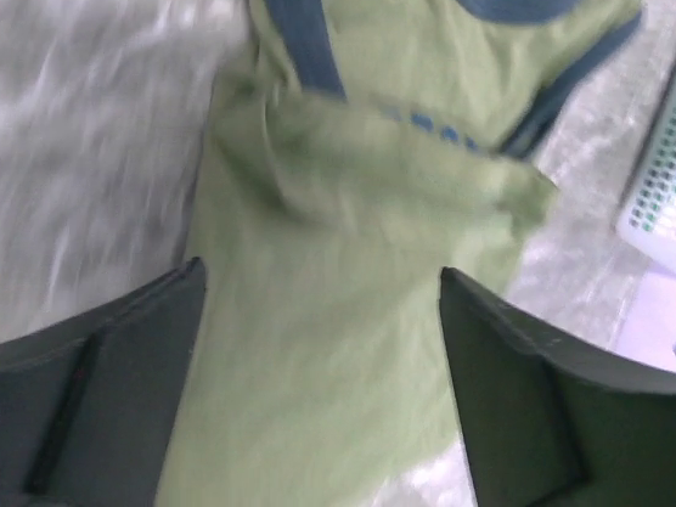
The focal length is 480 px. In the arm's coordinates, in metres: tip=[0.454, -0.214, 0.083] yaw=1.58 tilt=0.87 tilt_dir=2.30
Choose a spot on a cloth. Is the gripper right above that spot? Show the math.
Cloth: at (388, 99)
Where the gripper would land: (231, 225)
Gap right in the image ≈ 0.093 m
Gap up in the image ≈ 0.042 m
Image right, in the arm's axes = (cos(yaw), sin(yaw)) = (cos(1.58), sin(1.58)) = (-0.009, 1.000)
Image up, in the arm's axes = (-sin(yaw), cos(yaw)) = (-1.000, -0.009)
Move = gap right × image right + gap up × image up = 0.093 × (-0.009, 1.000) + 0.042 × (-1.000, -0.009) = (-0.043, 0.093) m
Target = tip + move = (0.454, -0.214) + (-0.043, 0.093) = (0.411, -0.121) m
Length of the move = √((-0.043)² + 0.093²) = 0.102 m
Lined up (within 0.02 m)? 0.102 ≥ 0.02, so no
